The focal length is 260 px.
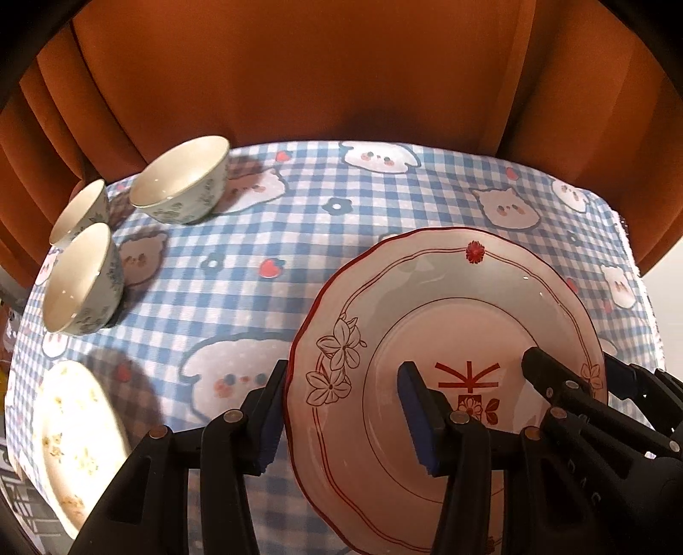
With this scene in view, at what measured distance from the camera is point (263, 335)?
20.4 centimetres

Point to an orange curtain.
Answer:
(299, 64)

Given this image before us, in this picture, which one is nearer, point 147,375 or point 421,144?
point 147,375

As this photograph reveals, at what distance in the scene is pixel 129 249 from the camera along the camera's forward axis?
253 millimetres

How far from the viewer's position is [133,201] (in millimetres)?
197

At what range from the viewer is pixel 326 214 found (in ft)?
0.876

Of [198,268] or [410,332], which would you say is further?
[198,268]

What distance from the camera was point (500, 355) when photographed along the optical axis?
0.411 feet

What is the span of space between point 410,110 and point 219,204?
0.909 ft

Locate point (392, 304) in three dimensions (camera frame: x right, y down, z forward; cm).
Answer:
(2.4, 0.3, 12.9)

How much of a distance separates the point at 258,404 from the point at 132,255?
304mm

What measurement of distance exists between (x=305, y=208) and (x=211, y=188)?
0.103 m

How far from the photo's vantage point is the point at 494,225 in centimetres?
26.5

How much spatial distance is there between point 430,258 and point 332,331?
6.3 centimetres

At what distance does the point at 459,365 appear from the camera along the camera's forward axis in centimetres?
12.5

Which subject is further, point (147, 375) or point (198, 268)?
point (198, 268)

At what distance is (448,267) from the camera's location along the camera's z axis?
13.3 centimetres

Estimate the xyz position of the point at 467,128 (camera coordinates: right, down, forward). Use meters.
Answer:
(0.175, -0.241, 0.285)
